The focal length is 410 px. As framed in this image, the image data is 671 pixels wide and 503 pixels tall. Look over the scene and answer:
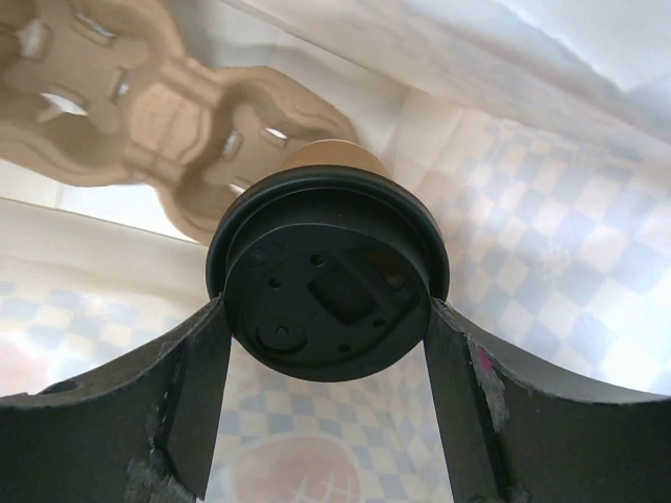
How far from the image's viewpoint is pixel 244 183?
25.4 cm

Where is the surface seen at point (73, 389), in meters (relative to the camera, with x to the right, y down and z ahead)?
(-0.047, 0.025, 0.074)

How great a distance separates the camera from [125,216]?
275mm

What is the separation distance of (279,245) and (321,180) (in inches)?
0.96

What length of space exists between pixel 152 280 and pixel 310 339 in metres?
0.13

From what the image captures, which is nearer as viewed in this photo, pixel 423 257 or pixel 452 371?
pixel 452 371

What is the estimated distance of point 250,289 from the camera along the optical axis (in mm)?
134

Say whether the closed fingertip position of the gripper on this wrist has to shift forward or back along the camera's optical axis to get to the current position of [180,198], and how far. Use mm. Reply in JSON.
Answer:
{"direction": "forward", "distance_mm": 87}

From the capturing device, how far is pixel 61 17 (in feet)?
0.64

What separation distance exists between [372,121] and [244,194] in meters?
0.17

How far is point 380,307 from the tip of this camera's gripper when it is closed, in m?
0.02

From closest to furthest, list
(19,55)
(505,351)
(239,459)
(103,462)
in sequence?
1. (103,462)
2. (505,351)
3. (239,459)
4. (19,55)

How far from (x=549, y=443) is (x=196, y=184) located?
224 mm

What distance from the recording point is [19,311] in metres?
0.18

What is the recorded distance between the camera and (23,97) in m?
0.21

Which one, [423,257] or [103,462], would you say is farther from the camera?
[423,257]

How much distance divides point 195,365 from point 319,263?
48mm

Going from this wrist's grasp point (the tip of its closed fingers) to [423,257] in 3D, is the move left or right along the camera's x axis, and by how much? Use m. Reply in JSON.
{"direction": "right", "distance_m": 0.032}

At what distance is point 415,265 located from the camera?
132 millimetres

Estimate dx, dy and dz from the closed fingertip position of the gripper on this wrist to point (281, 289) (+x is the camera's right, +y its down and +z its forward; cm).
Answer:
(-1.5, -0.8, -1.4)

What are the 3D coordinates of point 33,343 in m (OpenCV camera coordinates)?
(-0.126, 0.038, 0.169)

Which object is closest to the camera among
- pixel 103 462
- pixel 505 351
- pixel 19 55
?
pixel 103 462

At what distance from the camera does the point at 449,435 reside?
0.12m

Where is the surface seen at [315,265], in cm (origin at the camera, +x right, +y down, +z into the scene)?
(-0.6, 0.4, 13.2)

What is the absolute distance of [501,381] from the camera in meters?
0.08

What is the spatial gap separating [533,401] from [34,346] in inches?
7.35

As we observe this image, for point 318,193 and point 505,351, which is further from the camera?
point 318,193
